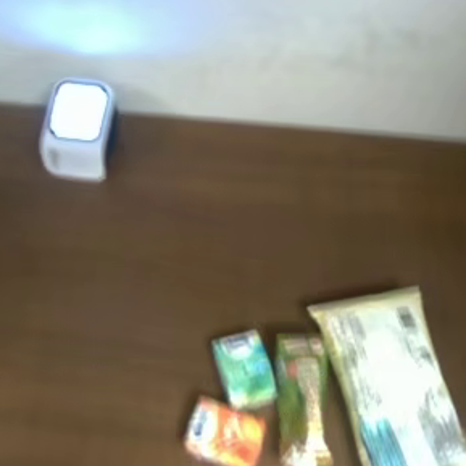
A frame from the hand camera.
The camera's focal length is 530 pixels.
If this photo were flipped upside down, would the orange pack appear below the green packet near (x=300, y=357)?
no
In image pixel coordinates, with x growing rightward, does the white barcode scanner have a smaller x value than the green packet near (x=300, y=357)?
yes
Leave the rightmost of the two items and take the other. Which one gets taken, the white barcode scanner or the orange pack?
the white barcode scanner
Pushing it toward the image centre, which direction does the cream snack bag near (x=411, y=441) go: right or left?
left
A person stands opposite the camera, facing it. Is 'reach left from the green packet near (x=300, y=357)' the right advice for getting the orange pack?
no
